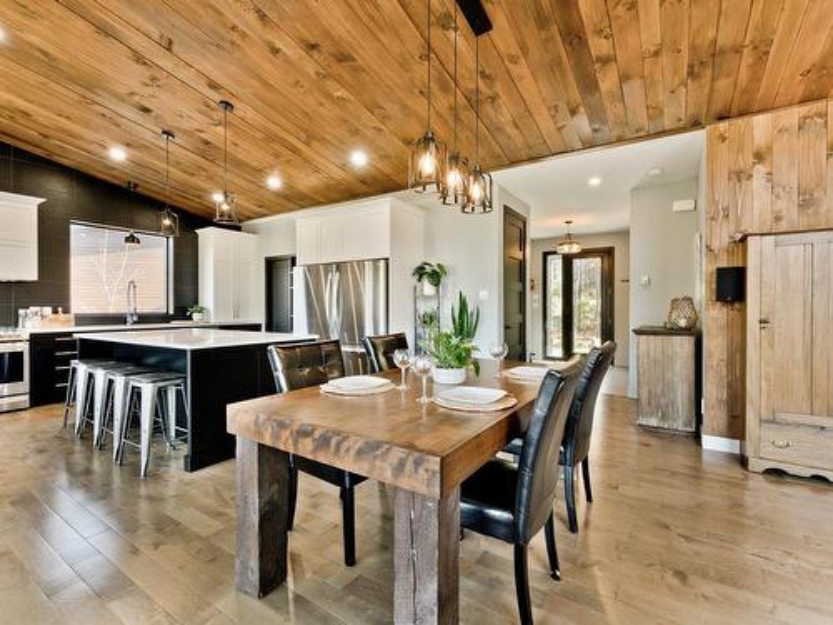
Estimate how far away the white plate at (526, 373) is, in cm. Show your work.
Edge pixels: (505, 372), (547, 372)
Actual size ≈ 23.2 cm
Apparent size = 547 − 505 = 42 px
Focal length ≈ 410 px
Distance = focal length × actual size / apparent size = 410 × 23.2 / 42 = 226.5 cm
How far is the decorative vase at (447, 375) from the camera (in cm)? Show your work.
Edge pixels: (431, 376), (467, 376)
Actual size ≈ 17.8 cm
Apparent size = 467 − 431 = 36 px
Distance = focal length × actual size / apparent size = 410 × 17.8 / 36 = 202.7 cm
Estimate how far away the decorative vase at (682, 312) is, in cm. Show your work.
Edge pixels: (682, 295), (682, 330)
Actual size ≈ 32.8 cm
Apparent size = 330 − 295 = 35 px
Distance = focal length × actual size / apparent size = 410 × 32.8 / 35 = 384.2 cm
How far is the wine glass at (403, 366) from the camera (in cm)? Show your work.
Edge pixels: (396, 350), (405, 388)
Actual size ≈ 18.6 cm
Apparent size = √((405 − 396)² + (388 − 350)²) = 39 px
Distance = focal length × actual size / apparent size = 410 × 18.6 / 39 = 195.5 cm
